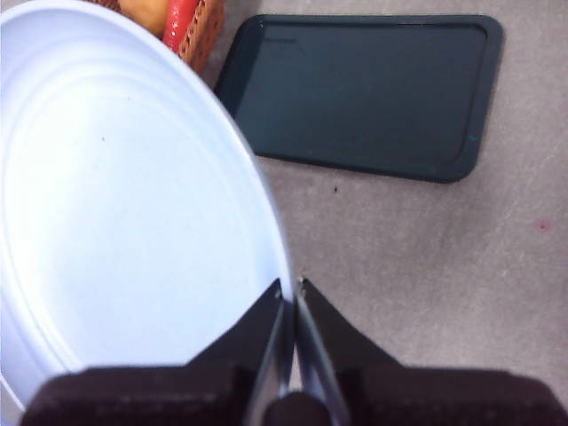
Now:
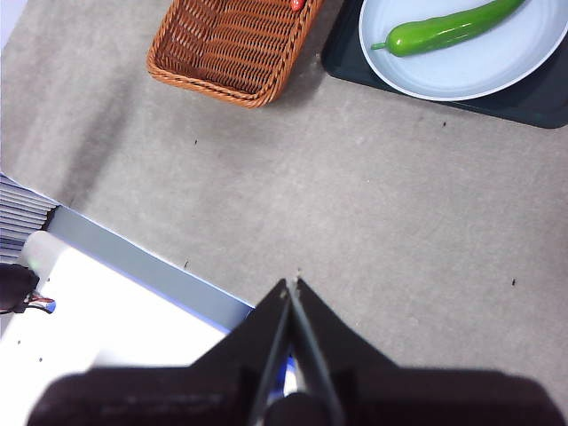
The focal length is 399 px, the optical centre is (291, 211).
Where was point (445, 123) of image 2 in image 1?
[336, 188]
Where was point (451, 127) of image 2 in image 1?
[343, 191]
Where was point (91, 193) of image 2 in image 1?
out of view
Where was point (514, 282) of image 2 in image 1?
hidden
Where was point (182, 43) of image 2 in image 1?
hidden
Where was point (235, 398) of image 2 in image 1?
on the gripper
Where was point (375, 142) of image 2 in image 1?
hidden
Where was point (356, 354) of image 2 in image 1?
on the gripper
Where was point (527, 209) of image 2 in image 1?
[437, 279]
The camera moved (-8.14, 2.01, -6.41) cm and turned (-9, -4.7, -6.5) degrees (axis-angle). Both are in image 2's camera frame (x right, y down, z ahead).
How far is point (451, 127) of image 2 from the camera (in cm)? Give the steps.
Same point in image 1: (343, 191)
Lens distortion: small
Corrected for the turn = (343, 191) rotated by (9, 4.7, 6.5) degrees = (384, 135)
Disparity in x = 384 − 451 = -67 px
Pixels from centre = 384 − 291 = 93 px
Depth = (focal length × move right − pixels from centre × move ahead) ÷ disparity = (399 × (-8.14) − 93 × (-6.41)) ÷ (-67) = (-3247.86 − (-596.13)) ÷ (-67) = -2651.73 ÷ (-67) = 39.6 cm
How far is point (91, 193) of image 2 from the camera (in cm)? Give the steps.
Same point in image 1: out of view, so can't triangulate
Depth by eye ≈ 56.0 cm
